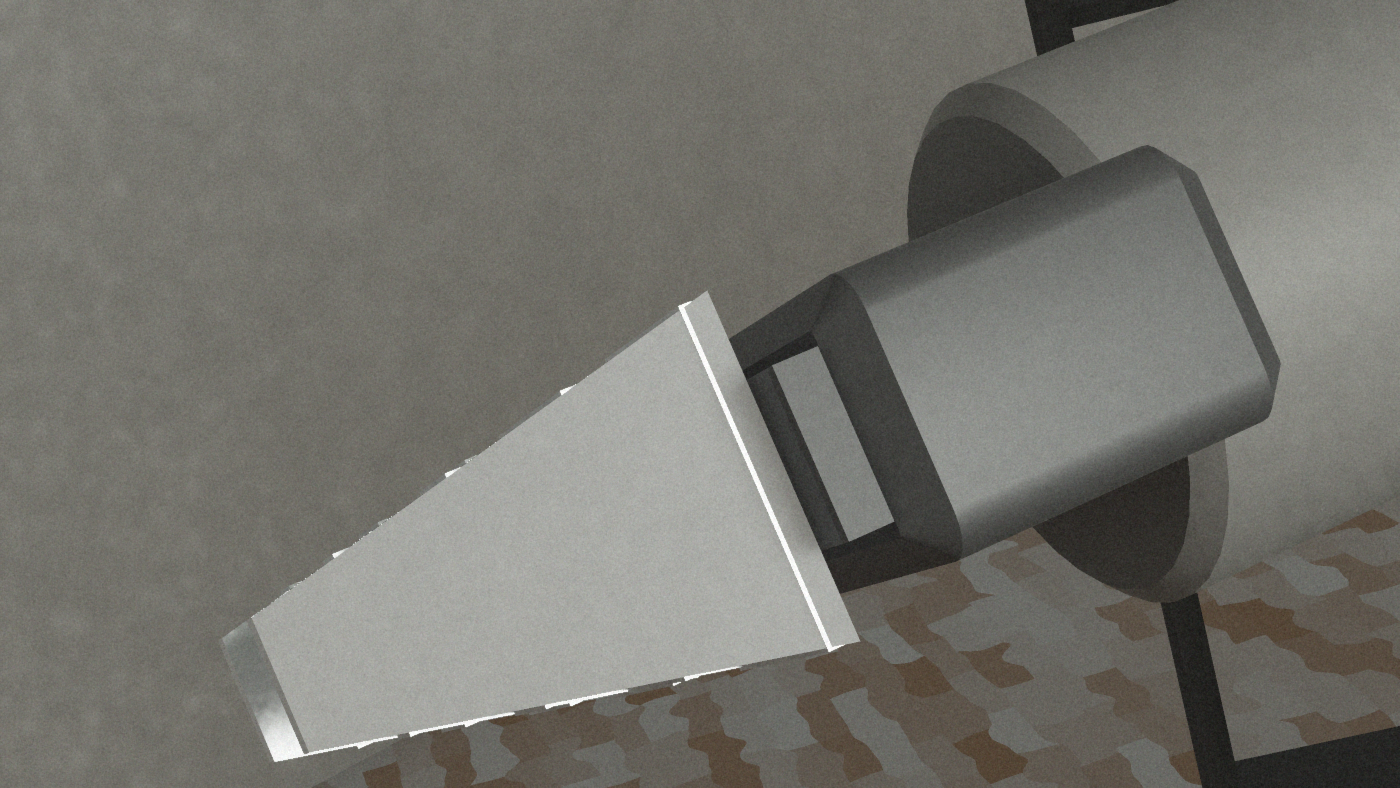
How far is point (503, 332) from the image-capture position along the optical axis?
3.729 m

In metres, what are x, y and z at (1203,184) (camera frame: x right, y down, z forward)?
(0.055, -0.023, 0.302)

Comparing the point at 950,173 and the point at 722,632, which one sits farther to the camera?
the point at 950,173

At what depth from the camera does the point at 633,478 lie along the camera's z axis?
272 mm

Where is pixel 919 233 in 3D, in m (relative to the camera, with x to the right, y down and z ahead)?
(0.027, -0.020, 0.346)

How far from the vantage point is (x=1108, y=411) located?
26.7 cm

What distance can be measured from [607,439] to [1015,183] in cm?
6.9

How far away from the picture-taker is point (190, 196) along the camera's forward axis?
3.413 metres

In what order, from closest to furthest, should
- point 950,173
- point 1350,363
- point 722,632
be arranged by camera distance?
point 722,632, point 1350,363, point 950,173

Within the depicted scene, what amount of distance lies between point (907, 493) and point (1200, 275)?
37 millimetres

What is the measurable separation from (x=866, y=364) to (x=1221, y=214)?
0.190ft

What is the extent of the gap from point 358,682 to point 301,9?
3.306m

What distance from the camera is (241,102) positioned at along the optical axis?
3.457m

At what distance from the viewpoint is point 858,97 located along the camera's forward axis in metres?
4.145

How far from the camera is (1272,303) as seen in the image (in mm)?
300

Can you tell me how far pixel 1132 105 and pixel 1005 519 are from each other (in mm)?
65

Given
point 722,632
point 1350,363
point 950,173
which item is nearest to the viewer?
point 722,632

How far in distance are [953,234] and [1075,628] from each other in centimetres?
318.2

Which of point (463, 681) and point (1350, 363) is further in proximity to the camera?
point (1350, 363)

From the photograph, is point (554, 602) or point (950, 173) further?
point (950, 173)

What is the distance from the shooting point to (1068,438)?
10.45 inches

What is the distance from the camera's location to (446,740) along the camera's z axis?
3590mm

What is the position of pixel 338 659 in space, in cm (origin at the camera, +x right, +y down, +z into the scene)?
(-3.6, 2.7, 28.0)
